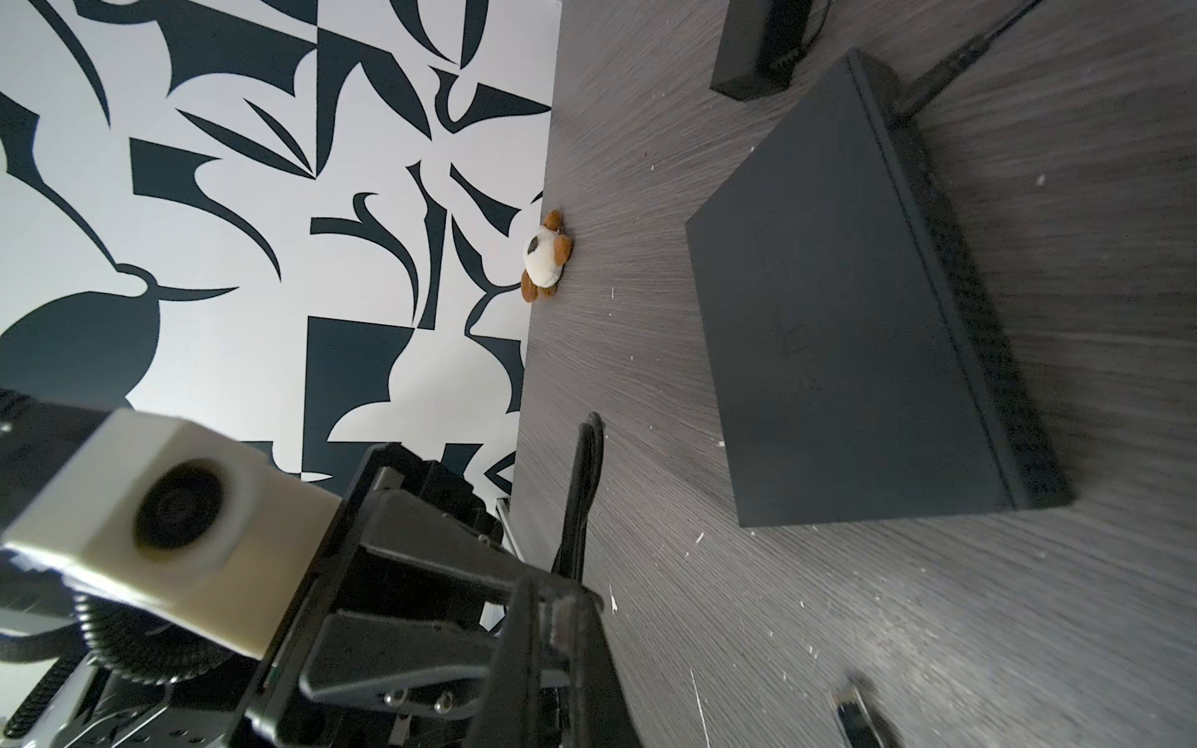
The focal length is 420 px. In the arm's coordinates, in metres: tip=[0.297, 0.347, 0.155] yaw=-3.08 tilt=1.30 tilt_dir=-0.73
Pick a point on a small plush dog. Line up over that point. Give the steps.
Small plush dog: at (550, 247)
Going straight down, the gripper lands at: (941, 576)
Gap right in the picture ≈ -0.298 m
Gap up in the picture ≈ 0.288 m
Picture right, in the arm's axes = (cos(yaw), sin(yaw)) = (cos(-3.08), sin(-3.08)) = (-0.998, -0.062)
Picture up, in the arm's axes = (-sin(yaw), cos(yaw)) = (0.062, -0.998)
Move = gap right * picture right + gap up * picture up = -0.298 * (-0.998, -0.062) + 0.288 * (0.062, -0.998) = (0.315, -0.269) m
Target = tip + move = (0.297, 0.347) + (0.315, -0.269) = (0.612, 0.078) m
Length of the move = sqrt(0.315^2 + (-0.269)^2) = 0.414 m
Lined up before moving (within 0.02 m)? 0.414 >= 0.02, so no
